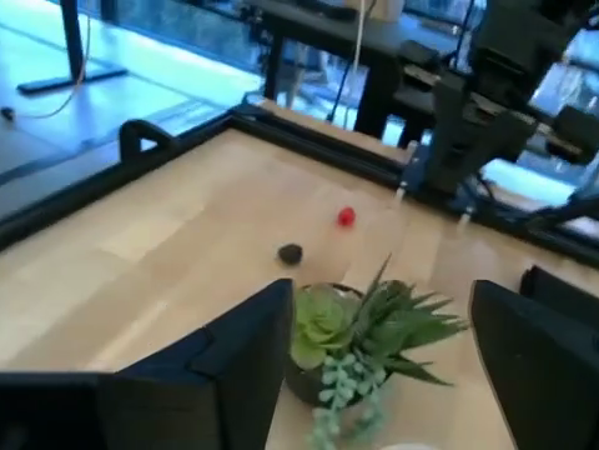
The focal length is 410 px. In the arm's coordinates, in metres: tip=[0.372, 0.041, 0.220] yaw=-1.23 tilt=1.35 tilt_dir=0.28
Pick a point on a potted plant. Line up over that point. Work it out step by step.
Potted plant: pixel (356, 328)
Going straight down, the gripper lands: below the image
Gap right in the image: about 0.038 m
Gap up in the image: about 0.126 m
Image right, in the arm's axes = (cos(yaw), sin(yaw)) = (cos(-1.23), sin(-1.23)) = (0.334, -0.942)
Image up, in the arm's axes = (-sin(yaw), cos(yaw)) = (0.942, 0.334)
Move = gap right * image right + gap up * image up = 0.038 * (0.334, -0.942) + 0.126 * (0.942, 0.334) = (0.131, 0.006) m
Target = tip + move = (0.372, 0.041) + (0.131, 0.006) = (0.503, 0.047) m
Length of the move = sqrt(0.131^2 + 0.006^2) = 0.131 m
Lined up to begin with (within 0.02 m)? 0.131 >= 0.02, so no
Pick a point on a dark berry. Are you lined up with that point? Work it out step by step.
Dark berry: pixel (291, 254)
Going straight down, the gripper lands: below the image
Gap right in the image: about -0.014 m
Gap up in the image: about 0.287 m
Image right, in the arm's axes = (cos(yaw), sin(yaw)) = (cos(-1.23), sin(-1.23)) = (0.334, -0.942)
Image up, in the arm's axes = (-sin(yaw), cos(yaw)) = (0.942, 0.334)
Move = gap right * image right + gap up * image up = -0.014 * (0.334, -0.942) + 0.287 * (0.942, 0.334) = (0.266, 0.109) m
Target = tip + move = (0.372, 0.041) + (0.266, 0.109) = (0.638, 0.150) m
Length of the move = sqrt(0.266^2 + 0.109^2) = 0.287 m
Lined up (within 0.02 m)? 0.287 >= 0.02, so no
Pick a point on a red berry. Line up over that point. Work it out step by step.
Red berry: pixel (346, 218)
Going straight down, the gripper lands: below the image
Gap right in the image: about 0.049 m
Gap up in the image: about 0.385 m
Image right, in the arm's axes = (cos(yaw), sin(yaw)) = (cos(-1.23), sin(-1.23)) = (0.334, -0.942)
Image up, in the arm's axes = (-sin(yaw), cos(yaw)) = (0.942, 0.334)
Move = gap right * image right + gap up * image up = 0.049 * (0.334, -0.942) + 0.385 * (0.942, 0.334) = (0.379, 0.082) m
Target = tip + move = (0.372, 0.041) + (0.379, 0.082) = (0.751, 0.123) m
Length of the move = sqrt(0.379^2 + 0.082^2) = 0.388 m
Lined up to begin with (within 0.02 m)? 0.388 >= 0.02, so no
